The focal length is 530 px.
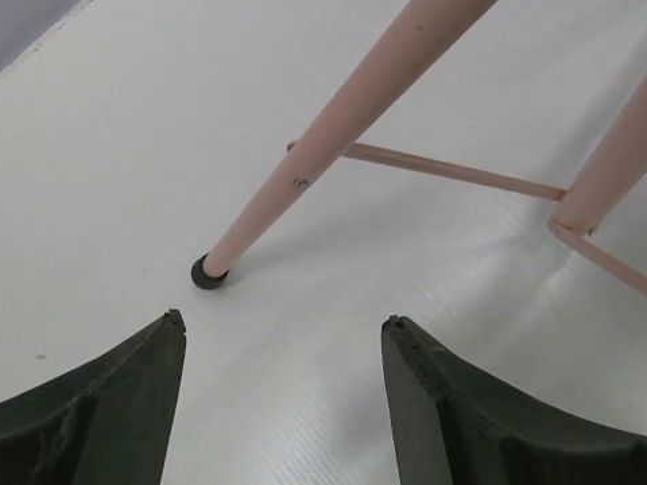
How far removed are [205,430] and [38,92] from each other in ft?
0.908

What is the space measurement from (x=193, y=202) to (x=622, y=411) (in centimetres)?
26.6

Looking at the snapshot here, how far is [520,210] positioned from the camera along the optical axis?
0.295m

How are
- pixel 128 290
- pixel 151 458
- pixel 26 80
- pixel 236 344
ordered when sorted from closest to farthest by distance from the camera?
pixel 151 458
pixel 236 344
pixel 128 290
pixel 26 80

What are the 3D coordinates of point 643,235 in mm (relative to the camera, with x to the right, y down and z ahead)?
(168, -4, 280)

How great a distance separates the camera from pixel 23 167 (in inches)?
14.56

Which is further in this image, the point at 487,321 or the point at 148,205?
the point at 148,205

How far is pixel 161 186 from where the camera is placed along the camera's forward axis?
344 millimetres

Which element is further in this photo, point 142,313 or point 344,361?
point 142,313

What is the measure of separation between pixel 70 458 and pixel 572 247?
0.265 m

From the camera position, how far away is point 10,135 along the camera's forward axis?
0.380 m

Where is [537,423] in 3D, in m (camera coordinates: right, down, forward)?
(0.030, 0.026, 0.075)

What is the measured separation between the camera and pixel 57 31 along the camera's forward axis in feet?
1.306

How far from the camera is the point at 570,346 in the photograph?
0.891 feet

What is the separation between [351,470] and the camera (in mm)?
275

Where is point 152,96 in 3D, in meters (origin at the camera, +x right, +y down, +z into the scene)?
(-0.118, -0.101, 0.364)

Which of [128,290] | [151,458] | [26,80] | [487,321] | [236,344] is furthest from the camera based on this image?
[26,80]

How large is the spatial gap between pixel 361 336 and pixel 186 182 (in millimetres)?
150

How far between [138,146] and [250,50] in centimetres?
9.9

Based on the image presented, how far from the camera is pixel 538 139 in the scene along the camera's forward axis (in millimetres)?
304

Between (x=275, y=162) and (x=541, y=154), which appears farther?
(x=275, y=162)

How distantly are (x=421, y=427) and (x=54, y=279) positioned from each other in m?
0.308

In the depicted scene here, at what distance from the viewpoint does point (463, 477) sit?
0.256ft
